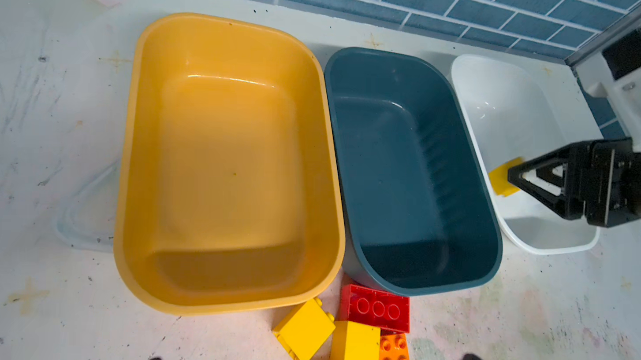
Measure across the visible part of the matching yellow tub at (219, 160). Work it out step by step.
True size ≈ 16.3 cm
Edges: (122, 159), (336, 177)
Size in pixels = √((336 - 122)² + (177 - 159)²) = 215 px
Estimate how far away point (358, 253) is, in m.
0.244
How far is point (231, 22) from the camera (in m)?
0.283
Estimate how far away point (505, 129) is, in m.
0.425
